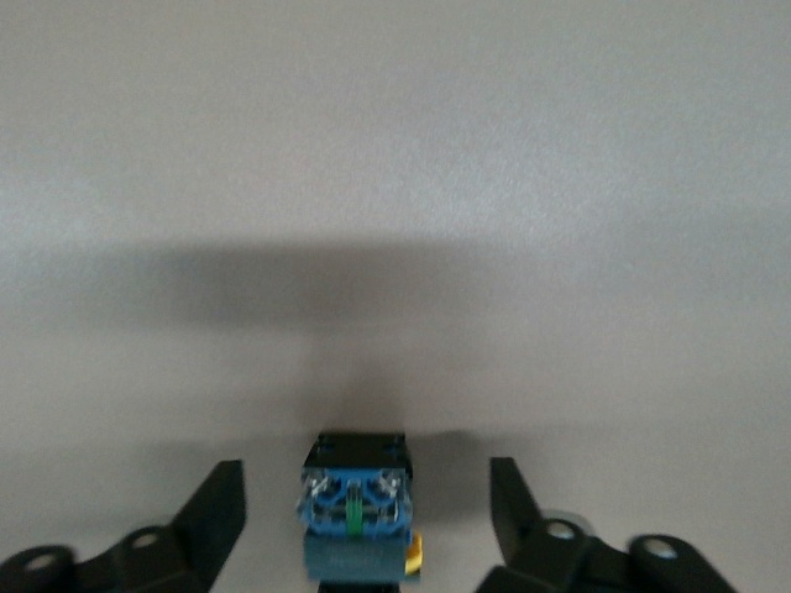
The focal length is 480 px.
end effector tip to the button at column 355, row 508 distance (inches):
0.8
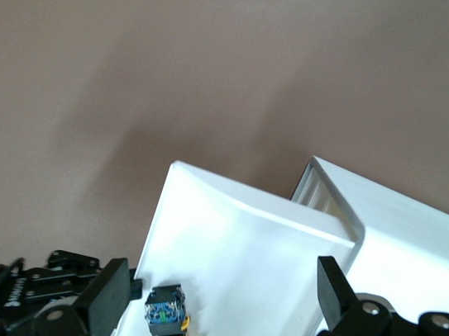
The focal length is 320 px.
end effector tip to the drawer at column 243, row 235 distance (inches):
6.3
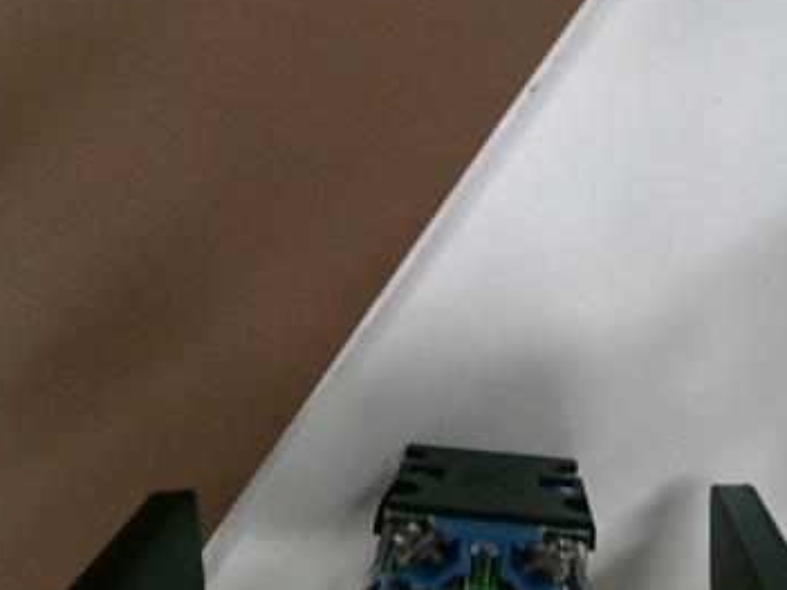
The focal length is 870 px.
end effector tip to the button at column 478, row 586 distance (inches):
0.9
